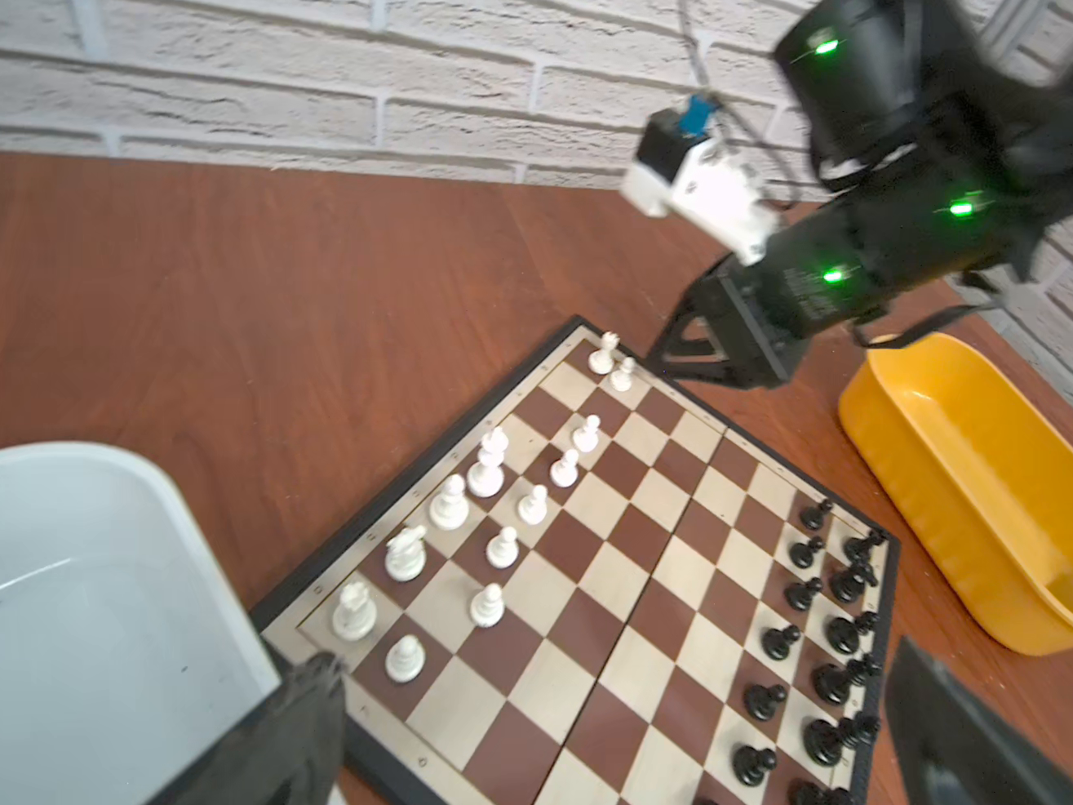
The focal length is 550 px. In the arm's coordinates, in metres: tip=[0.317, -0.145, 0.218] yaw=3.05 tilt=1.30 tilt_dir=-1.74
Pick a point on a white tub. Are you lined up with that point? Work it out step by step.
White tub: pixel (18, 615)
Where the gripper would land if it went straight down: below the picture
Error right in the picture ≈ -0.205 m
Error up in the picture ≈ 0.071 m
Picture right, in the arm's axes = (cos(yaw), sin(yaw)) = (cos(3.05), sin(3.05)) = (-0.996, 0.091)
Picture up, in the arm's axes = (-sin(yaw), cos(yaw)) = (-0.091, -0.996)
Move = error right × picture right + error up × picture up = -0.205 × (-0.996, 0.091) + 0.071 × (-0.091, -0.996) = (0.198, -0.089) m
Target = tip + move = (0.317, -0.145) + (0.198, -0.089) = (0.515, -0.234) m
Distance to move = √(0.198² + (-0.089)²) = 0.217 m
Lined up (within 0.02 m)? 0.217 ≥ 0.02, so no
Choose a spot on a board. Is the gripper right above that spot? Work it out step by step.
Board: pixel (611, 615)
Where the gripper would land if it went straight down: below the picture
Error right in the picture ≈ 0.052 m
Error up in the picture ≈ 0.098 m
Picture right, in the arm's axes = (cos(yaw), sin(yaw)) = (cos(3.05), sin(3.05)) = (-0.996, 0.091)
Picture up, in the arm's axes = (-sin(yaw), cos(yaw)) = (-0.091, -0.996)
Move = error right × picture right + error up × picture up = 0.052 × (-0.996, 0.091) + 0.098 × (-0.091, -0.996) = (-0.061, -0.093) m
Target = tip + move = (0.317, -0.145) + (-0.061, -0.093) = (0.256, -0.238) m
Distance to move = √((-0.061)² + (-0.093)²) = 0.111 m
Lined up (within 0.02 m)? 0.111 ≥ 0.02, so no
